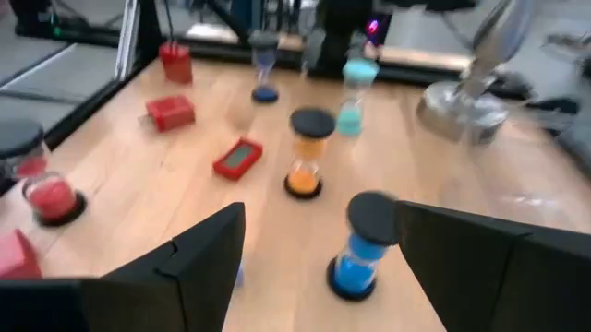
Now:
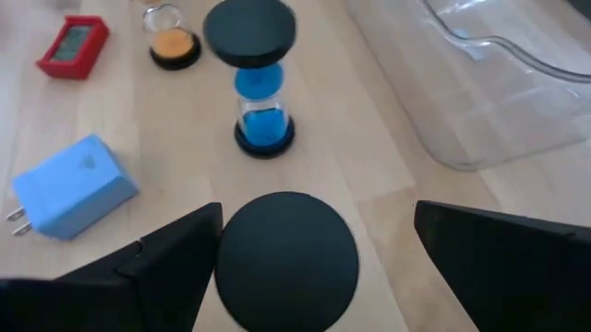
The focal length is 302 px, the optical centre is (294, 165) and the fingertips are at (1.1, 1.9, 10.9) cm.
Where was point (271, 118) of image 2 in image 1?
[361, 272]
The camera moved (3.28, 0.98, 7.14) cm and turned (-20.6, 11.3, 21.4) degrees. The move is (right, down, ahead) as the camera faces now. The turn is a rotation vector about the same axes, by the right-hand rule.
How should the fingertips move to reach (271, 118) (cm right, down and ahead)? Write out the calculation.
Match in image 1: (361, 272)
Lens distortion: small
Without the rotation = (361, 272) rotated by (20.6, -11.3, -21.4) degrees = (312, 142)
Parallax in x = 312 − 271 = 41 px
Pixels from centre = 312 − 294 = 18 px
Depth = (focal length × move right − pixels from centre × move ahead) / parallax = (302 × 3.28 − 18 × 7.14) / 41 = (990.56 − 128.52) / 41 = 862.04 / 41 = 21.0 cm
Right of the camera = (x − centre x) × depth / focal length = (271 − 294) × 21.0 / 302 = -1.6 cm
Down from the camera = (y − centre y) × depth / focal length = (118 − 165) × 21.0 / 302 = -3.3 cm
From the fingertips = (right, down, depth) − fingertips = (-1.6, -3.3, 21.0) − (1.1, 1.9, 10.9) = (-2.7, -5.2, 10.1) cm
If I closed now, would that point be between the fingertips? no
